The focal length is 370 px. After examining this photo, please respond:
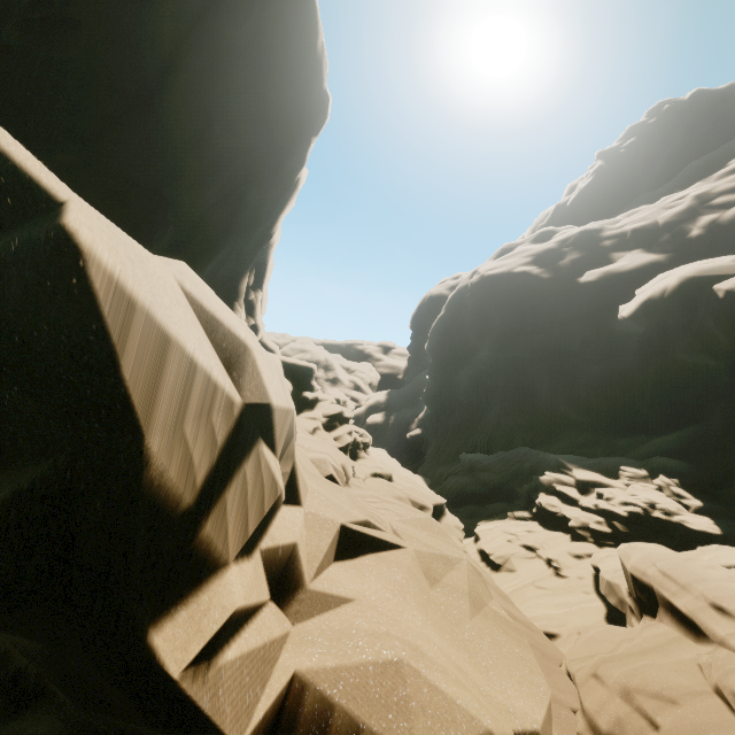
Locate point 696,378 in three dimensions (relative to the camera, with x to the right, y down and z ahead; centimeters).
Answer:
(1939, 64, 2166)

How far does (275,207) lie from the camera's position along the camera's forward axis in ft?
70.9

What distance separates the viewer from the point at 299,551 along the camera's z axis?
2.56 meters

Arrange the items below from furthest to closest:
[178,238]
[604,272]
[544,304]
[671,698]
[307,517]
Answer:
[544,304] > [604,272] > [178,238] > [671,698] > [307,517]

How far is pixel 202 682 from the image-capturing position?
53.6 inches

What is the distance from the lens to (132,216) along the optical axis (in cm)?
1502

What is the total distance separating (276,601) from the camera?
2.34 meters

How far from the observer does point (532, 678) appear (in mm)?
3049

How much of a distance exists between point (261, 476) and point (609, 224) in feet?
170

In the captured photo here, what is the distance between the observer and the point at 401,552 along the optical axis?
364 cm

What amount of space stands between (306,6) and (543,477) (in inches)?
1017

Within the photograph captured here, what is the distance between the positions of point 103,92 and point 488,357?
38673 millimetres

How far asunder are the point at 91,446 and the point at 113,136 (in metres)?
17.5

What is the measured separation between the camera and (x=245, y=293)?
26.8 metres

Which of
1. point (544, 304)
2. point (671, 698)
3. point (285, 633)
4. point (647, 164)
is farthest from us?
point (647, 164)

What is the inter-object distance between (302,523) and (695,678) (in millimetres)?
10281

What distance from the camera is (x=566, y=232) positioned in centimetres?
4453

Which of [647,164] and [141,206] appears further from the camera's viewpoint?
[647,164]

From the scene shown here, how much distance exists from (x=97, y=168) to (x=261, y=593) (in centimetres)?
1763

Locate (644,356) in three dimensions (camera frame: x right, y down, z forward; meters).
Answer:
(18.24, -0.72, 24.17)

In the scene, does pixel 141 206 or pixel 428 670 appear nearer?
pixel 428 670

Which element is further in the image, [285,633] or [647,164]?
[647,164]

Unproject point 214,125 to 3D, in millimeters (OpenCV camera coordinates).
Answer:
(-6695, -10556, 16047)
